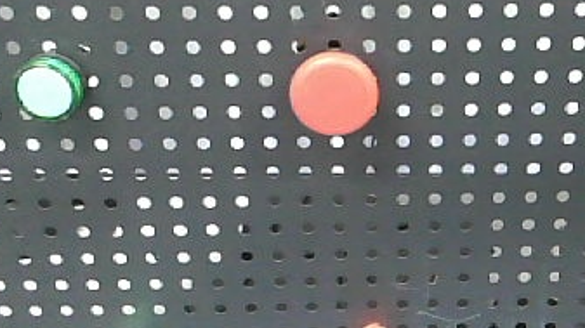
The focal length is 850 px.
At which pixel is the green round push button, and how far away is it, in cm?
(49, 87), 37.8 cm
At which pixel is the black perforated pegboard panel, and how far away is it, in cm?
(235, 170), 41.0 cm
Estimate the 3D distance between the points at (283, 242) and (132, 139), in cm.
8.9
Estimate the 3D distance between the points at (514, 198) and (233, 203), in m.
0.138
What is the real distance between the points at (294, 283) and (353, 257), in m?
0.034
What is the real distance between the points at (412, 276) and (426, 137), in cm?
7.8
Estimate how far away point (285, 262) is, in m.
0.433
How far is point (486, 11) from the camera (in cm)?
37.8
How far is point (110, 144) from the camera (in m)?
0.402
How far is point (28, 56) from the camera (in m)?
0.385
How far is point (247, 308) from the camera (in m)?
0.443
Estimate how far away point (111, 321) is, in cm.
44.9
